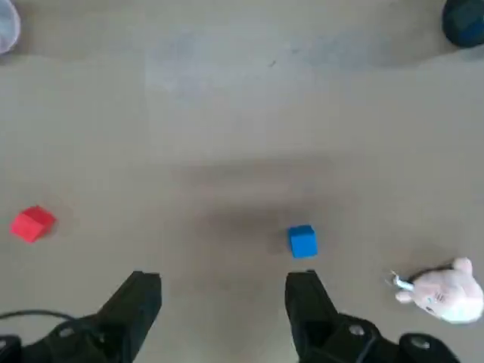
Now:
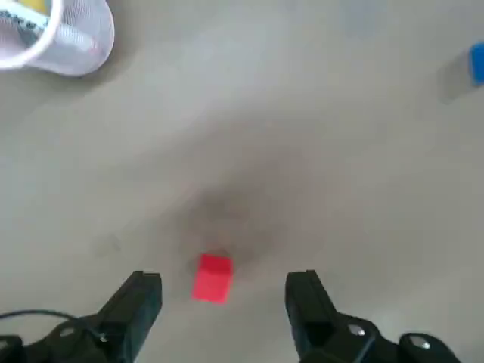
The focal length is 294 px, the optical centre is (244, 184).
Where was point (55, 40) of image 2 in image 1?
out of view
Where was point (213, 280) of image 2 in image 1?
[32, 223]
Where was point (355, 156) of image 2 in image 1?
[165, 176]
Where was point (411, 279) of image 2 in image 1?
[190, 283]
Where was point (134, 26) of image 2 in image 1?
[35, 38]
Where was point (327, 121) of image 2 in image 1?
[150, 145]
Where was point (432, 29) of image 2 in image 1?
[234, 111]
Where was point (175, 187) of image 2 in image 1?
[34, 151]
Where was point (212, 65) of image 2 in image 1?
[80, 81]
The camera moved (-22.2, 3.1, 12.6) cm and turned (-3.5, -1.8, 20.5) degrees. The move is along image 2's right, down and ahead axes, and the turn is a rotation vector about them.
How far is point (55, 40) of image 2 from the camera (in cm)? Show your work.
In image 1: out of view, so can't triangulate
Depth by eye ≈ 18.4 cm
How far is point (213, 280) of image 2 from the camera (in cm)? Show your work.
In image 1: (32, 223)
Lens distortion: small
Without the rotation = (32, 223) rotated by (3.5, 1.8, -20.5) degrees = (71, 272)
Parallax in x = 71 - 213 = -142 px
Pixels from centre = 71 - 244 = -173 px
Depth = (focal length * move right - pixels from centre * move ahead) / parallax = (294 * (-22.2) - (-173) * 12.6) / (-142) = (-6526.8 - (-2179.8)) / (-142) = -4347 / (-142) = 30.6 cm
